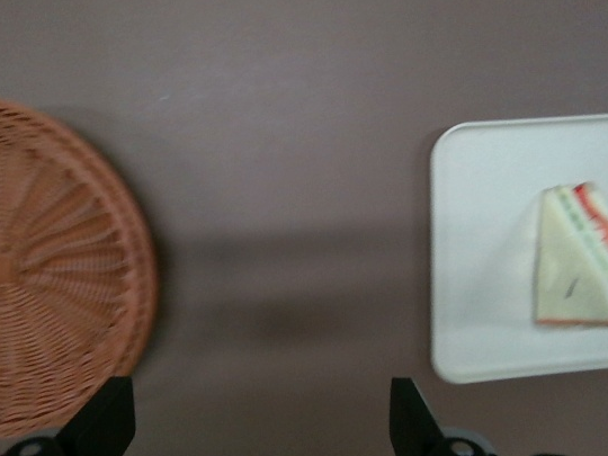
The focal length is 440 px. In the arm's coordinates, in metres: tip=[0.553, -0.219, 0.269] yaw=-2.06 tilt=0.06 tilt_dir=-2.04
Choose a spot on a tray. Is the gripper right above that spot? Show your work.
Tray: at (486, 340)
Where the gripper would land: (266, 254)
Gap right in the image ≈ 0.227 m
Gap up in the image ≈ -0.097 m
Image right, in the arm's axes = (cos(yaw), sin(yaw)) = (cos(-2.06), sin(-2.06)) = (-0.470, -0.883)
Image up, in the arm's axes = (-sin(yaw), cos(yaw)) = (0.883, -0.470)
Move = gap right × image right + gap up × image up = 0.227 × (-0.470, -0.883) + (-0.097) × (0.883, -0.470) = (-0.192, -0.155) m
New position = tip + move = (0.553, -0.219) + (-0.192, -0.155) = (0.361, -0.374) m
Length of the move = √((-0.192)² + (-0.155)²) = 0.247 m
Lined up (within 0.02 m)? 0.247 ≥ 0.02, so no
